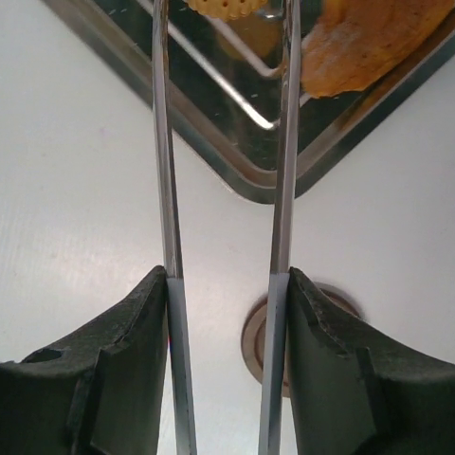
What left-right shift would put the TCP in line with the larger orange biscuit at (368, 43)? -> It comes to 3.0 in to the right.
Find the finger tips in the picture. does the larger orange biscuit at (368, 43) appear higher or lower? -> The larger orange biscuit at (368, 43) is higher in the picture.
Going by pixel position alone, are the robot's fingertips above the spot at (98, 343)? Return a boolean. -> True.
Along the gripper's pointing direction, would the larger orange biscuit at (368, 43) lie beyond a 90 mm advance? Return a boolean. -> true
